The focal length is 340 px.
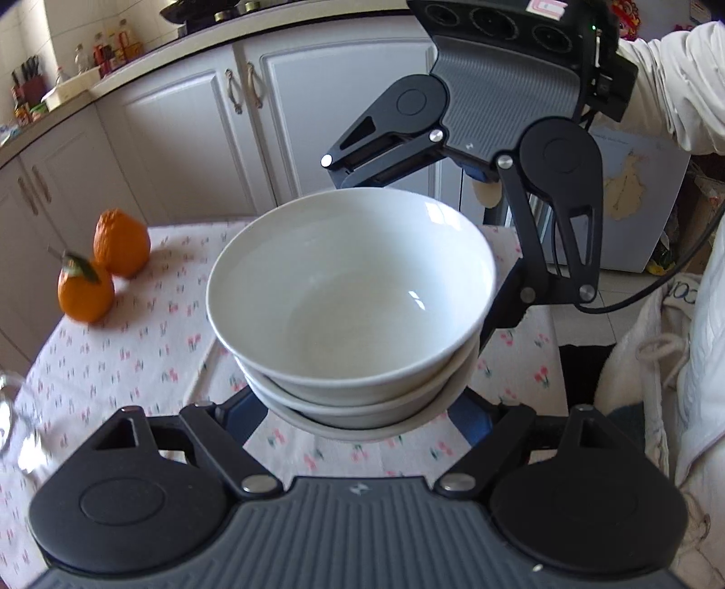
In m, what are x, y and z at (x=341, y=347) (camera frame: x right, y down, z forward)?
(-0.007, 0.018, 0.140)

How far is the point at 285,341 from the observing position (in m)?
0.14

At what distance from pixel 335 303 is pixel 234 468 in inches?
3.90

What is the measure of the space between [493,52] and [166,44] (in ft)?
3.27

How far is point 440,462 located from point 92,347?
374 mm

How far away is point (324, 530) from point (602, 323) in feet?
3.68

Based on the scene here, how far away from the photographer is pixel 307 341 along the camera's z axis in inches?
5.50

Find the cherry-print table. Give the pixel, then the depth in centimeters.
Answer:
(136,363), 27.8 centimeters

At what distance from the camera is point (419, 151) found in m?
0.15

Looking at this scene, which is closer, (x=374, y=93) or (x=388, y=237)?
(x=388, y=237)

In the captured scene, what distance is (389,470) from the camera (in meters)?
0.20

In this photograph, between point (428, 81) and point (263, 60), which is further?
point (263, 60)

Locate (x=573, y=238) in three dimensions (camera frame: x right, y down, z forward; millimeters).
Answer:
(90, -28, 119)

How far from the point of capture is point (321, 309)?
15.2 cm

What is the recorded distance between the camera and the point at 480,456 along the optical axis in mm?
68

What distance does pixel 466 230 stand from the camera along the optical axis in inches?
4.93

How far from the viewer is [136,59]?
628mm

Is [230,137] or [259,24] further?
[230,137]
